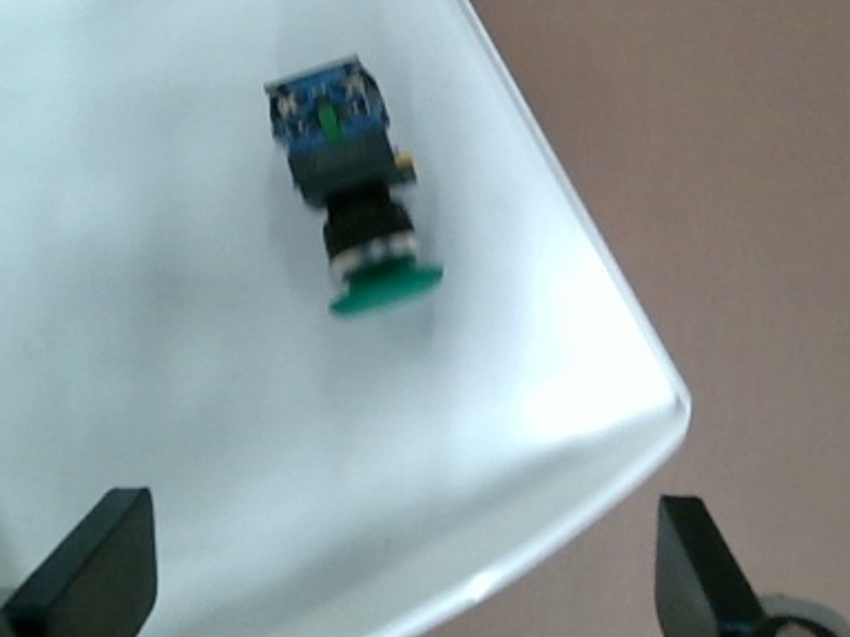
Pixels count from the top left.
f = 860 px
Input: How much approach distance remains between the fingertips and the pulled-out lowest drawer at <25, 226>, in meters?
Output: Around 0.162 m
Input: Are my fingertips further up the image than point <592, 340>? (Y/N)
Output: N
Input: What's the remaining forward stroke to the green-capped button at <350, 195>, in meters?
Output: Around 0.133 m
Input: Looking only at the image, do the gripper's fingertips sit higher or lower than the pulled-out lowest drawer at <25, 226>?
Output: Lower
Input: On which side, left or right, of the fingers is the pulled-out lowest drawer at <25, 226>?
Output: Left
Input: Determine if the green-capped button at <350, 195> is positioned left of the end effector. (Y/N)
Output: Y
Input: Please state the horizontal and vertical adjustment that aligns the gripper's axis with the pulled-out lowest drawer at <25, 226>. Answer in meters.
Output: Left: 0.155 m, up: 0.033 m
